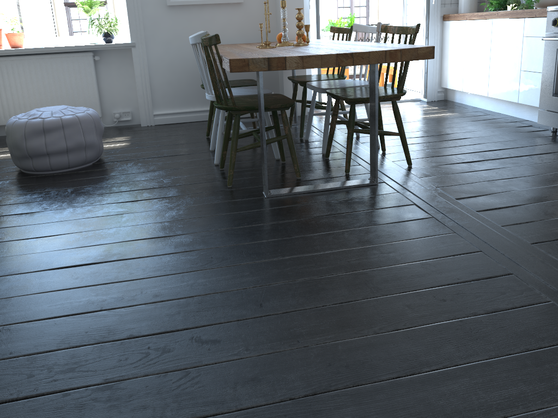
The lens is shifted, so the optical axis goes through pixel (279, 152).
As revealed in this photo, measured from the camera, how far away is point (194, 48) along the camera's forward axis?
3082 mm

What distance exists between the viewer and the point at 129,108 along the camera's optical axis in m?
4.56

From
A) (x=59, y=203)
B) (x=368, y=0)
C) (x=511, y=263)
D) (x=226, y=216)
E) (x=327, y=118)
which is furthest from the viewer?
(x=368, y=0)

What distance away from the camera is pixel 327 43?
3.40 meters

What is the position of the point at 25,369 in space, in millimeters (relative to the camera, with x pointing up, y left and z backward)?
(-579, 673, -1273)

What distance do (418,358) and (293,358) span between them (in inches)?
12.7

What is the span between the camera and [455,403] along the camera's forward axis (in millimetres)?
1093

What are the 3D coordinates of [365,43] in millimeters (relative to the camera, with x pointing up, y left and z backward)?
(689, -547, -3039)

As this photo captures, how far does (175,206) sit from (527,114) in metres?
3.04

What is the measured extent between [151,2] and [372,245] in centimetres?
330

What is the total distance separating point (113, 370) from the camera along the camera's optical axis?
1.25m

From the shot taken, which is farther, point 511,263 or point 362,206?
point 362,206

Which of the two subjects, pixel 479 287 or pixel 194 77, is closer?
pixel 479 287

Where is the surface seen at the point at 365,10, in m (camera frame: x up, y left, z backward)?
(3.93, -2.40, -13.33)

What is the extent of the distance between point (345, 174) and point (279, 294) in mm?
1299

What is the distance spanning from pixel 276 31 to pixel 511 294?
3537 millimetres

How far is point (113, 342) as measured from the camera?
4.49 feet

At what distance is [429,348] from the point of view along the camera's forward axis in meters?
1.28

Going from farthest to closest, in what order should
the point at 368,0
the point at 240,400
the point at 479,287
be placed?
1. the point at 368,0
2. the point at 479,287
3. the point at 240,400

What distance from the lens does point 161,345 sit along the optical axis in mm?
1345

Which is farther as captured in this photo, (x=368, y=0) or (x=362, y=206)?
(x=368, y=0)

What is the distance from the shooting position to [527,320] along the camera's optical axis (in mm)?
1371

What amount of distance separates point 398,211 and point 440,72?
3249 mm
